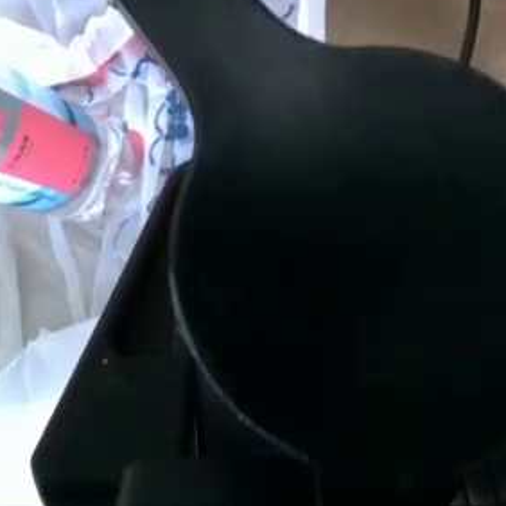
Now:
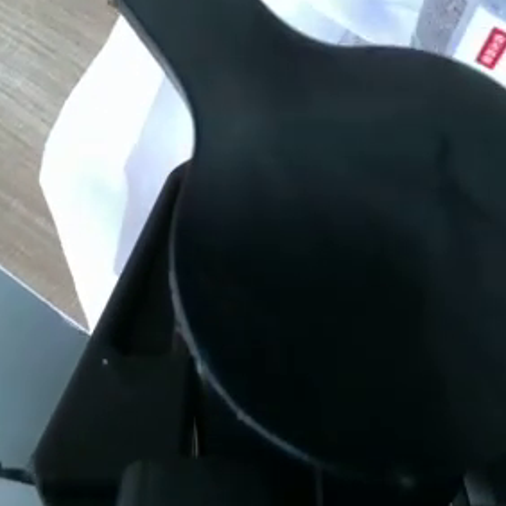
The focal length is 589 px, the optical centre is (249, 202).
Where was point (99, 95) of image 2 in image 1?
out of view
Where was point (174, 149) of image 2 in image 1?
out of view
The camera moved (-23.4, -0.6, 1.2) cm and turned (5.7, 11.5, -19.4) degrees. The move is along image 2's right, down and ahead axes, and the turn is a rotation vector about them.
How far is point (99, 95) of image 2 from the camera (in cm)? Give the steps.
Same point in image 1: out of view, so can't triangulate
Depth ≈ 25.0 cm
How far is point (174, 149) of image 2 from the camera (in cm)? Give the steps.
Same point in image 1: out of view, so can't triangulate
Depth ≈ 26.4 cm
